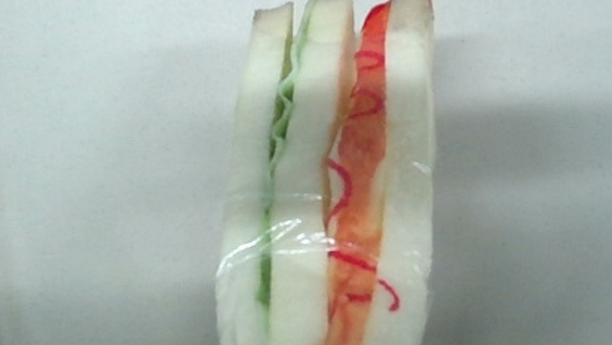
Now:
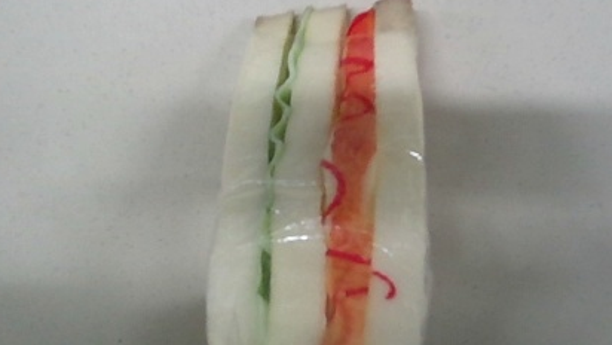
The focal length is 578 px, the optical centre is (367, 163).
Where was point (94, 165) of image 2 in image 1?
[190, 171]
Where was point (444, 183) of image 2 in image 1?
[471, 160]
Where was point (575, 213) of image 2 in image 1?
[580, 174]
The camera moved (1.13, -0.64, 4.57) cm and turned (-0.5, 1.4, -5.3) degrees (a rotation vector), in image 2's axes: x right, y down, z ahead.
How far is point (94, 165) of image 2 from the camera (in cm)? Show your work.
Match in image 1: (190, 171)
Lens distortion: small
With the camera's turn undone = (190, 171) rotated by (0.5, -1.4, 5.3) degrees = (175, 149)
Disparity in x = 175 - 94 = 81 px
Pixels from centre = 175 - 367 = -192 px
Depth = (focal length × move right - pixels from centre × move ahead) / disparity = (578 × 1.13 - (-192) × 4.57) / 81 = (653.14 - (-877.44)) / 81 = 1530.58 / 81 = 18.9 cm
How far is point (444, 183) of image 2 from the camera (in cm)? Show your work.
Match in image 1: (471, 160)
Lens distortion: small
With the camera's turn undone = (471, 160) rotated by (0.5, -1.4, 5.3) degrees = (457, 164)
Disparity in y = 164 - 183 = -19 px
Pixels from centre = 164 - 163 = 1 px
Depth = (focal length × move down - pixels from centre × move ahead) / disparity = (578 × (-0.64) - 1 × 4.57) / (-19) = (-369.92 - 4.57) / (-19) = -374.49 / (-19) = 19.7 cm
